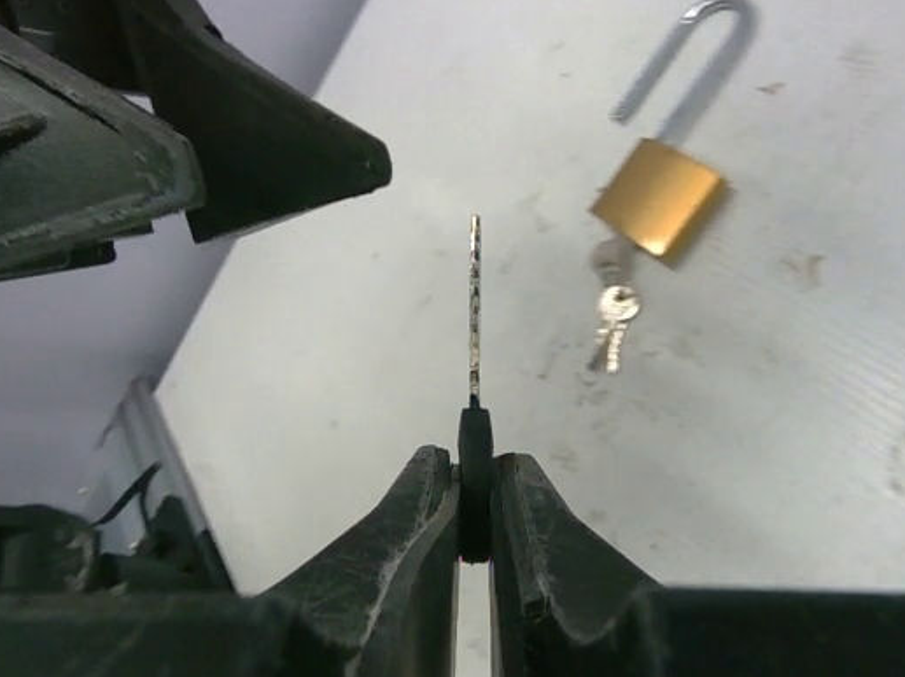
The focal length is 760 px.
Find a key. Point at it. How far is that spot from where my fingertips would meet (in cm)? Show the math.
Where the fingertips would meet: pixel (474, 466), depth ≈ 14.9 cm
Key: pixel (617, 300), depth ≈ 36.7 cm
Forward = object depth - fingertip depth = 36.7 - 14.9 = 21.8 cm
Right of the fingertips ≈ 6.4 cm
Down from the fingertips ≈ -5.4 cm
Straight-line distance = √(forward² + right² + down²) = √(21.8² + 6.4² + (-5.4)²) = 23.4 cm
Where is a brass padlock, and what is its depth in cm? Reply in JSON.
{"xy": [657, 200], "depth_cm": 35.2}
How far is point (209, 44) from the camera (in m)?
0.226
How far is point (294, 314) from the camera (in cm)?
58.6
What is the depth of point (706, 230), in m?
0.345
